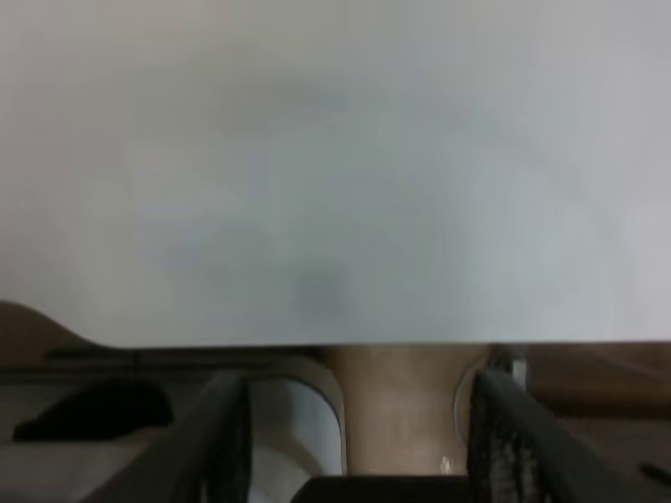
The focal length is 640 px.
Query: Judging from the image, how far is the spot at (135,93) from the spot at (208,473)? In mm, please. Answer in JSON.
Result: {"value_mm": 236}
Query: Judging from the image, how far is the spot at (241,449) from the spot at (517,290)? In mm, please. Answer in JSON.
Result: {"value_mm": 217}
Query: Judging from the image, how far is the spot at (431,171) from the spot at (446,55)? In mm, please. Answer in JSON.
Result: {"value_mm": 51}
